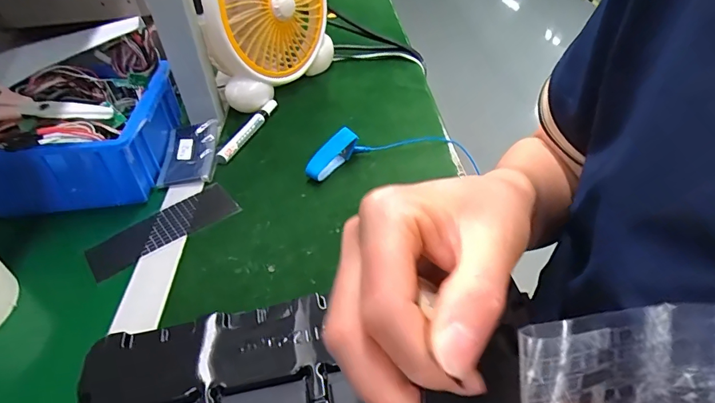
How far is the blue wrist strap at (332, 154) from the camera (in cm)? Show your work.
Edge pixels: (309, 177), (355, 133)
Real span: about 7.2 cm
Apparent span = sqrt((355 - 309)^2 + (177 - 133)^2) = 64 px
Focal length: about 430 px
Distance from the camera = focal length * real span / apparent span = 430 * 7.2 / 64 = 48.4 cm
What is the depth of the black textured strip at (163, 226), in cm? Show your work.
Edge pixels: (89, 266), (230, 195)
Real span: about 16.3 cm
Apparent span = sqrt((230 - 89)^2 + (266 - 195)^2) = 158 px
Distance from the camera = focal length * real span / apparent span = 430 * 16.3 / 158 = 44.4 cm
